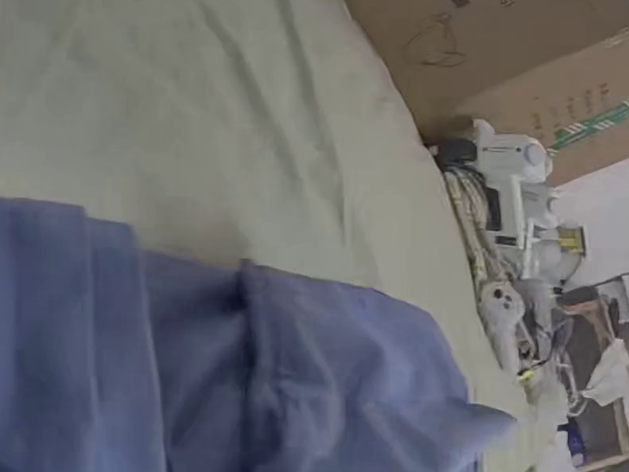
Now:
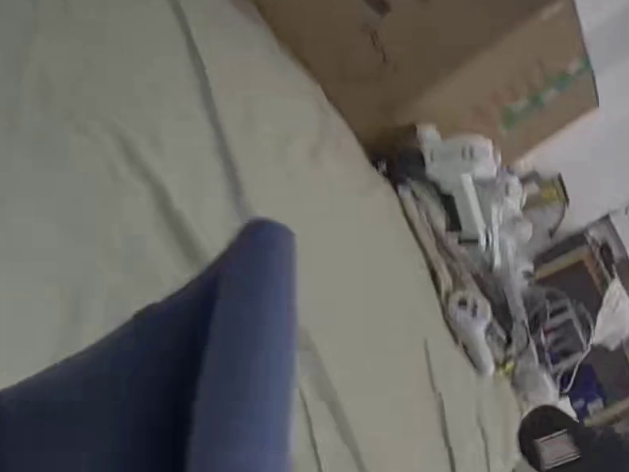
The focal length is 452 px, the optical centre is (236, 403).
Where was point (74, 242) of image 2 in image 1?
[144, 56]
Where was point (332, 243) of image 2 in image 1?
[389, 184]
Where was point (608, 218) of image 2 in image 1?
[620, 279]
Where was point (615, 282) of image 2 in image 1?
[618, 342]
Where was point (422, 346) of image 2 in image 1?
[460, 317]
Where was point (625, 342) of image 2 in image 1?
[616, 402]
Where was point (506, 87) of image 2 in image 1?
[566, 106]
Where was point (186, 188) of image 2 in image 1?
[262, 70]
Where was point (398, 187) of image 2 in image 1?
[446, 173]
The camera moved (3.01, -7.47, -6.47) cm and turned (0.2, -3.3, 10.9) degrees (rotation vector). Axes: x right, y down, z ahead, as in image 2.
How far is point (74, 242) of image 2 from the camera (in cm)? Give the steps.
Match in image 1: (144, 56)
Lens distortion: too large to triangulate
Depth by eye ≈ 26.7 cm
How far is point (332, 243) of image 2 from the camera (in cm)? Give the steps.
Match in image 1: (389, 184)
Lens distortion: too large to triangulate
Depth by eye ≈ 47.1 cm
